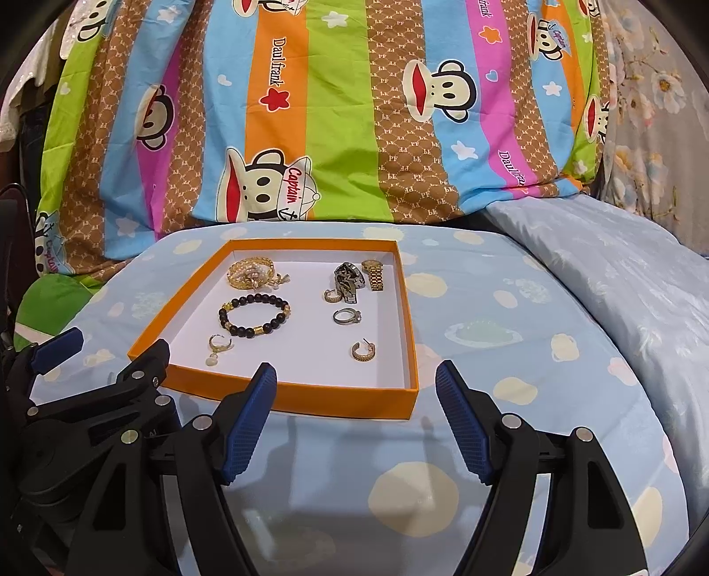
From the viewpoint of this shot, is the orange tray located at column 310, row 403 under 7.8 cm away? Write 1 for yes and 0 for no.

0

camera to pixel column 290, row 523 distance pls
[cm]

It's 11 cm away.

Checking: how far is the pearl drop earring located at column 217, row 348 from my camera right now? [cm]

It's about 21 cm away.

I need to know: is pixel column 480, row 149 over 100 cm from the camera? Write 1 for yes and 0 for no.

0

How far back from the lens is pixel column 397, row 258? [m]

About 0.30 m.

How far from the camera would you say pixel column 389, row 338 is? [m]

0.22 m from the camera.

